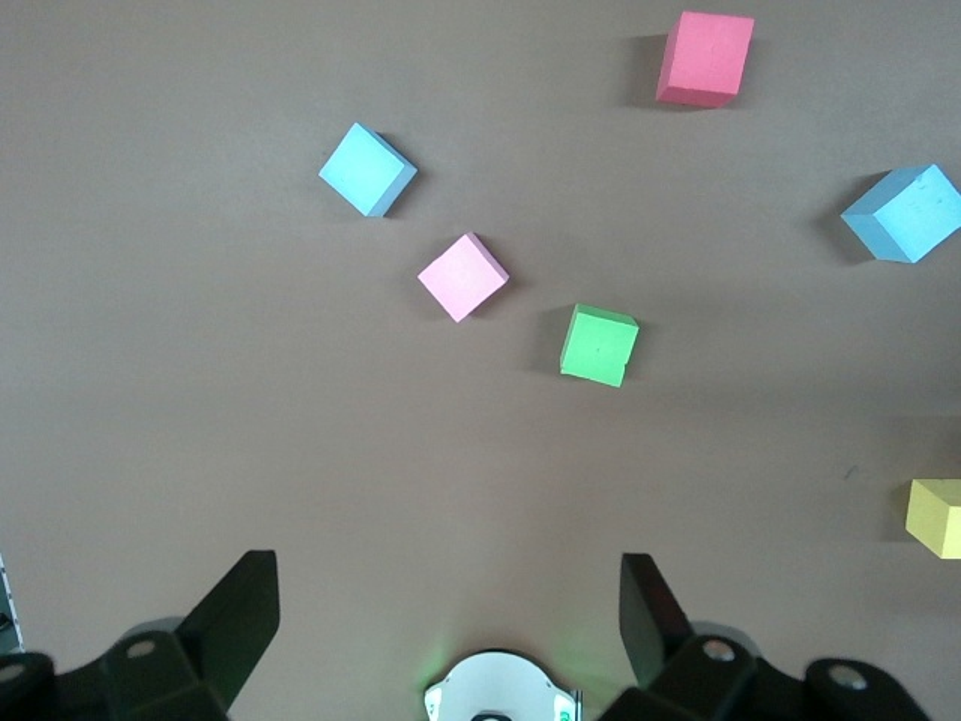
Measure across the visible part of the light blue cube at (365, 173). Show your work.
Real size ≈ 6.4 cm
Edge pixels: (346, 199), (387, 144)
Apparent size = √((387 - 346)² + (199 - 144)²) = 69 px
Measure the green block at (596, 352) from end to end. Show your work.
Real size ≈ 6.8 cm
Edge pixels: (589, 379), (608, 311)
Apparent size = √((608 - 589)² + (379 - 311)²) = 71 px
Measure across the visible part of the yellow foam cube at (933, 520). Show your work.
Real size ≈ 7.4 cm
Edge pixels: (933, 479), (933, 552)
Apparent size = 552 - 479 = 73 px
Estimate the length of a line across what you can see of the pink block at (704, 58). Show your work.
Real size ≈ 6.6 cm
Edge pixels: (665, 50), (741, 67)
Apparent size = √((741 - 665)² + (67 - 50)²) = 78 px
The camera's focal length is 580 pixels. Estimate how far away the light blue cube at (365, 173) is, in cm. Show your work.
Depth = focal length × real size / apparent size = 580 × 6.4 / 69 = 53.8 cm
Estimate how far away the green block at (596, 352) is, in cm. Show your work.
Depth = focal length × real size / apparent size = 580 × 6.8 / 71 = 55.5 cm
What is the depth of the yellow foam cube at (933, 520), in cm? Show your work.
Depth = focal length × real size / apparent size = 580 × 7.4 / 73 = 58.8 cm
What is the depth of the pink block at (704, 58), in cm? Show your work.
Depth = focal length × real size / apparent size = 580 × 6.6 / 78 = 49.1 cm
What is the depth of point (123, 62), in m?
0.590
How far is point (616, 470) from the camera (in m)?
0.651
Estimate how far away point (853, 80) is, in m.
0.535
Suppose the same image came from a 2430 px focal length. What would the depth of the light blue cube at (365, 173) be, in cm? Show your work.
Depth = focal length × real size / apparent size = 2430 × 6.4 / 69 = 225.4 cm
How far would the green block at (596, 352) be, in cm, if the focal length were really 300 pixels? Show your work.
Depth = focal length × real size / apparent size = 300 × 6.8 / 71 = 28.7 cm
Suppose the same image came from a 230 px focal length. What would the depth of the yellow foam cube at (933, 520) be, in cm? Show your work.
Depth = focal length × real size / apparent size = 230 × 7.4 / 73 = 23.3 cm
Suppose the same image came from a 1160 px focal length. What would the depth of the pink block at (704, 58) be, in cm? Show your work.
Depth = focal length × real size / apparent size = 1160 × 6.6 / 78 = 98.2 cm
